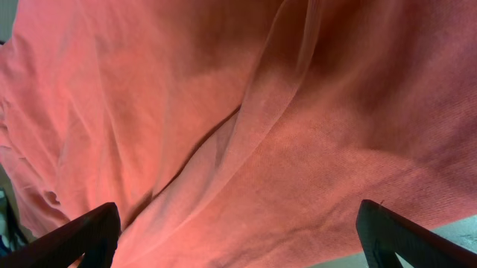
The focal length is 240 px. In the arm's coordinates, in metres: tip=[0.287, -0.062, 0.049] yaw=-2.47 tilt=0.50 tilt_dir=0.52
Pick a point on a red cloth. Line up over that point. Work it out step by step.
Red cloth: pixel (186, 115)
Where the gripper would land: (284, 160)
Gap right in the image ≈ -0.072 m
Gap up in the image ≈ 0.019 m
Image right, in the arm's axes = (cos(yaw), sin(yaw)) = (cos(-2.47), sin(-2.47)) = (-0.783, -0.622)
Image up, in the arm's axes = (-sin(yaw), cos(yaw)) = (0.622, -0.783)
Move = gap right × image right + gap up × image up = -0.072 × (-0.783, -0.622) + 0.019 × (0.622, -0.783) = (0.068, 0.030) m
Goal = tip + move = (0.287, -0.062) + (0.068, 0.030) = (0.355, -0.032) m
Length of the move = √(0.068² + 0.030²) = 0.074 m
Already lined up (within 0.02 m)? 0.074 ≥ 0.02, so no
